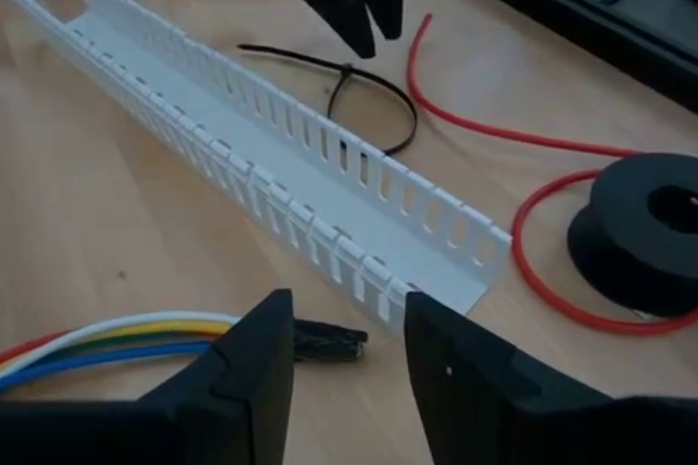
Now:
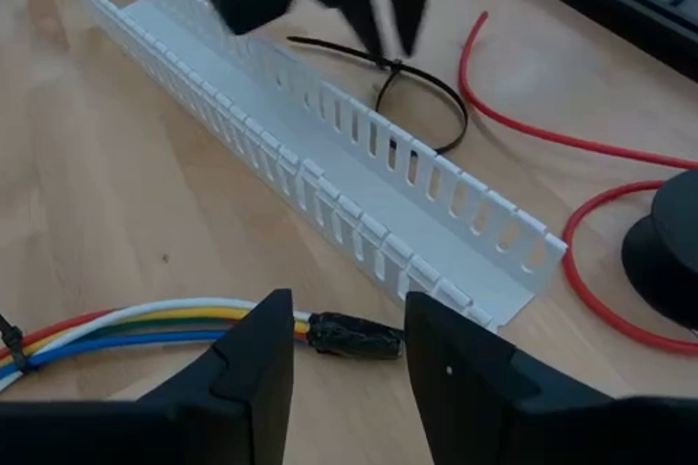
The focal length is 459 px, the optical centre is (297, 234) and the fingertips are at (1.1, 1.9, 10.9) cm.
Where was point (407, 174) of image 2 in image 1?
[359, 175]
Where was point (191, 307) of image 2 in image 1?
[152, 322]
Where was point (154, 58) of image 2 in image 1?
[102, 71]
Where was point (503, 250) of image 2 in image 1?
[455, 245]
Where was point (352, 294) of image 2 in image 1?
[310, 299]
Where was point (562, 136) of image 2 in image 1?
[507, 131]
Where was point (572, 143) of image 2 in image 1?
[516, 138]
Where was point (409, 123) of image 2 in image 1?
[359, 125]
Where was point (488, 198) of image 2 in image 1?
[436, 195]
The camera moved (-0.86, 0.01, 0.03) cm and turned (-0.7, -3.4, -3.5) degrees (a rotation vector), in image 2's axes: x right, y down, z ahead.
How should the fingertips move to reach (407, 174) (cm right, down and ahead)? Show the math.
Same point in image 1: (359, 175)
Lens distortion: small
Corrected for the turn = (359, 175) rotated by (0.7, 3.4, 3.5) degrees = (391, 173)
Disparity in x = 391 - 407 = -16 px
Pixels from centre = 391 - 297 = 94 px
Depth = (focal length · move right - pixels from centre · move ahead) / disparity = (459 · (-0.86) - 94 · 0.03) / (-16) = (-394.74 - 2.82) / (-16) = -397.56 / (-16) = 24.8 cm
Right of the camera = (x - centre x) · depth / focal length = (407 - 297) · 24.8 / 459 = 5.9 cm
Down from the camera = (y - centre y) · depth / focal length = (174 - 234) · 24.8 / 459 = -3.2 cm
From the fingertips = (right, down, depth) - fingertips = (5.9, -3.2, 24.8) - (1.1, 1.9, 10.9) = (4.8, -5.1, 13.9) cm
Would the fingertips close on that exact spot? no
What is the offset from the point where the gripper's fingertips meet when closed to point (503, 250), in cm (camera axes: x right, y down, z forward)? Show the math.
Same point in image 1: (455, 245)
Lens distortion: small
Corrected for the turn = (455, 245) rotated by (0.7, 3.4, 3.5) degrees = (485, 250)
Disparity in x = 485 - 503 = -18 px
Pixels from centre = 485 - 297 = 188 px
Depth = (focal length · move right - pixels from centre · move ahead) / disparity = (459 · (-0.86) - 188 · 0.03) / (-18) = (-394.74 - 5.64) / (-18) = -400.38 / (-18) = 22.2 cm
Right of the camera = (x - centre x) · depth / focal length = (503 - 297) · 22.2 / 459 = 10.0 cm
Down from the camera = (y - centre y) · depth / focal length = (250 - 234) · 22.2 / 459 = 0.8 cm
From the fingertips = (right, down, depth) - fingertips = (10.0, 0.8, 22.2) - (1.1, 1.9, 10.9) = (8.9, -1.1, 11.3) cm
Would the fingertips close on that exact spot? no
